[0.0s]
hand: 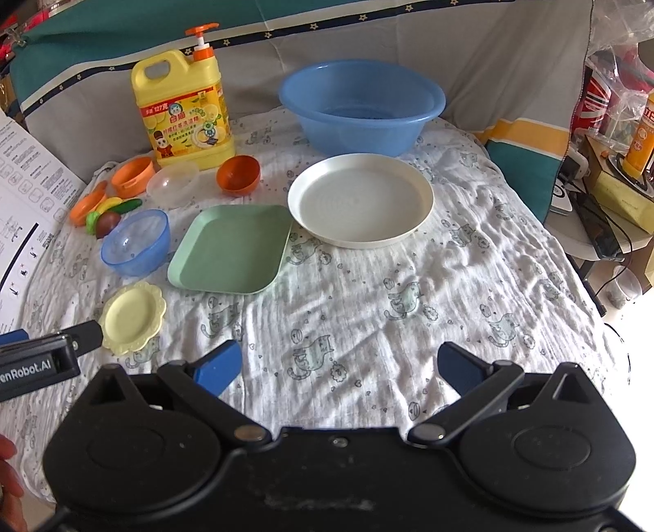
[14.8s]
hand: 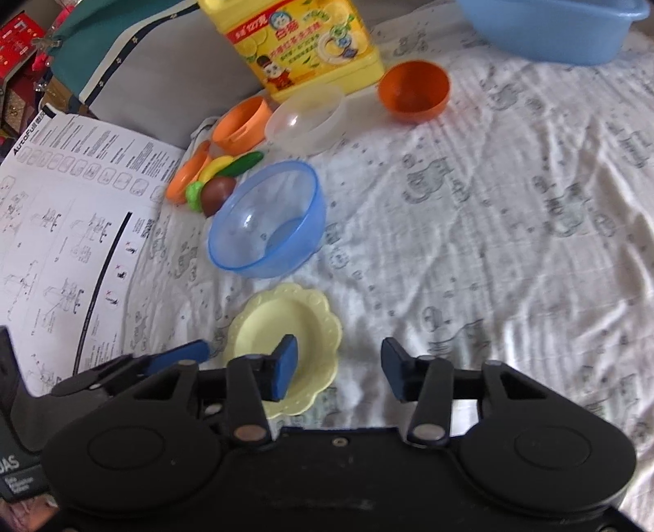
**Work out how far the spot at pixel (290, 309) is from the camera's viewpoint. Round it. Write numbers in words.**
Twenty-two centimetres

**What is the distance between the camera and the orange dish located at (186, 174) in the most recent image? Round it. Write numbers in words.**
Forty-three centimetres

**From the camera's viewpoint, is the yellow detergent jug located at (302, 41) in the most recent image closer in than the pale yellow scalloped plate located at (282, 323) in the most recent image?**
No

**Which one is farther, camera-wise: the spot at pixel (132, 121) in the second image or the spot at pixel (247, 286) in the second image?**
The spot at pixel (132, 121) in the second image

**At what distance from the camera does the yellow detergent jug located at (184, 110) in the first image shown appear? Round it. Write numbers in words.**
Thirty-nine centimetres

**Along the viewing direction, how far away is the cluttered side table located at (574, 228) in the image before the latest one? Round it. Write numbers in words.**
Forty-three centimetres

